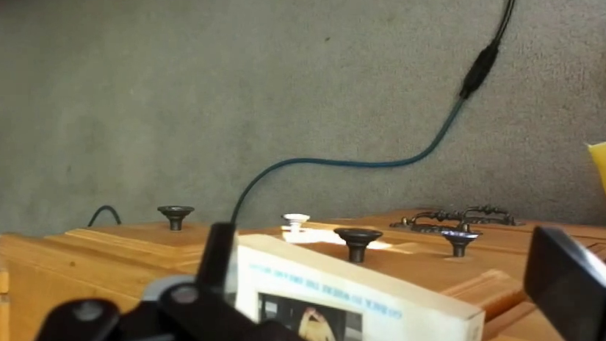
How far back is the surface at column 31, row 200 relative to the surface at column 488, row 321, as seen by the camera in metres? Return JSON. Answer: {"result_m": 1.87}
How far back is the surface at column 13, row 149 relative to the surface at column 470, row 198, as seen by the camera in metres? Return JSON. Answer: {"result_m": 1.31}
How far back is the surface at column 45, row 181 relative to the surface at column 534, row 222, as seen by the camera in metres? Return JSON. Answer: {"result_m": 1.27}
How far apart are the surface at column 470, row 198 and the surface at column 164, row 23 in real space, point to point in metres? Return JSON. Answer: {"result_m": 1.03}
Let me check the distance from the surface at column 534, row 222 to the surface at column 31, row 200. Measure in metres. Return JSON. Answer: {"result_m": 1.97}
